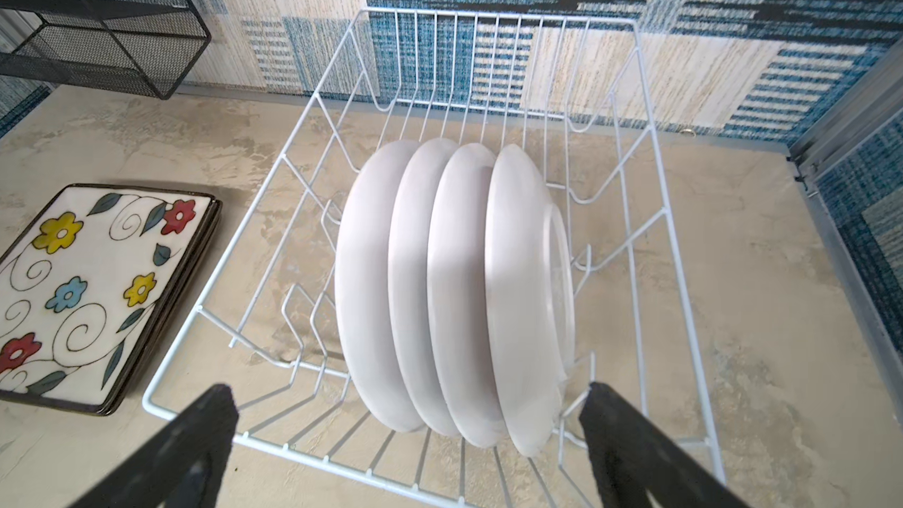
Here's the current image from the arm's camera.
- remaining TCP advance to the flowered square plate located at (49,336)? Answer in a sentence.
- The forward offset of the flowered square plate located at (49,336) from the gripper's fingertips along the tool axis is 19 cm.
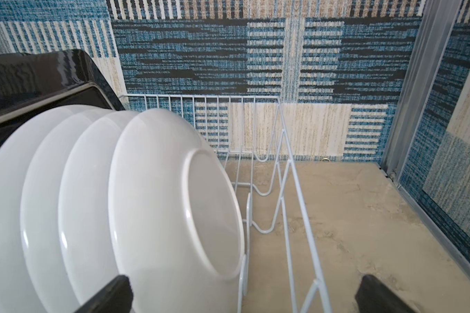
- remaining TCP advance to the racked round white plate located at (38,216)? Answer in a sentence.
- The forward offset of the racked round white plate located at (38,216) from the gripper's fingertips along the tool axis is 4 cm.
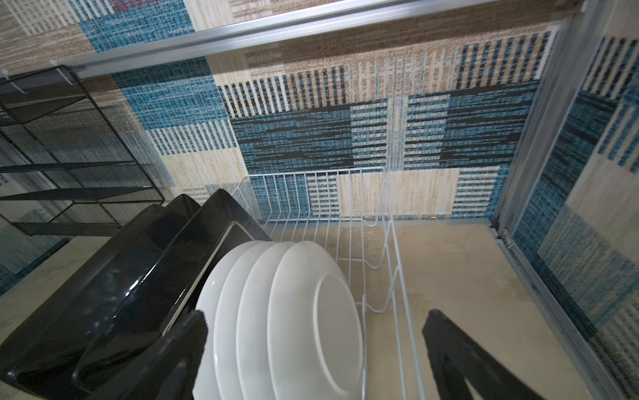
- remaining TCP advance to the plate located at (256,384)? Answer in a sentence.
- The forward offset of the plate located at (256,384) from the gripper's fingertips along the tool axis is 4 cm.
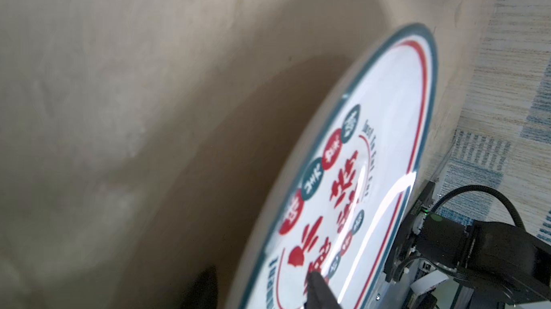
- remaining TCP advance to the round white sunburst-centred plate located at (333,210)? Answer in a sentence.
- The forward offset of the round white sunburst-centred plate located at (333,210) from the gripper's fingertips along the tool axis is 4 cm.
